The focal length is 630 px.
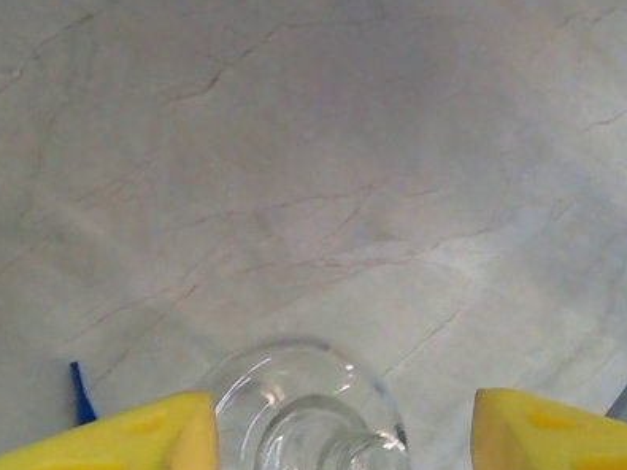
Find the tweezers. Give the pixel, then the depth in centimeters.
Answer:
(81, 399), 21.2 centimeters

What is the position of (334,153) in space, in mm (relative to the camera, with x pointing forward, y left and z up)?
(278, -9, 37)

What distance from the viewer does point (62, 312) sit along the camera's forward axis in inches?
8.55

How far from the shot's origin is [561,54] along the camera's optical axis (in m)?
0.363

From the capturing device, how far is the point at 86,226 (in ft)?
0.741

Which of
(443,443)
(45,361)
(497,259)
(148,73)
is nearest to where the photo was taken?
(45,361)

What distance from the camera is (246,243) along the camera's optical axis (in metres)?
0.251

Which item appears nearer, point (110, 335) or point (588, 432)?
point (588, 432)

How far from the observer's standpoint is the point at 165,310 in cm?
23.2

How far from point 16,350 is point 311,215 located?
12.1 cm

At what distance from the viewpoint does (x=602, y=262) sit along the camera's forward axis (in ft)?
1.111

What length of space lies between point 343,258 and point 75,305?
0.108m

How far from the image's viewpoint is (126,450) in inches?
2.93

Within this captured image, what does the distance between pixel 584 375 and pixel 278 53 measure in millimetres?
220

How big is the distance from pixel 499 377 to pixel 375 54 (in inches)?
6.47

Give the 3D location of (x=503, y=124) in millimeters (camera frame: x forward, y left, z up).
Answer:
(329, -103, 59)

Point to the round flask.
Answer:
(311,461)

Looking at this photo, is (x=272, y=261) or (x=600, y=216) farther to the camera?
(x=600, y=216)

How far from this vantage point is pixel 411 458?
26.3cm
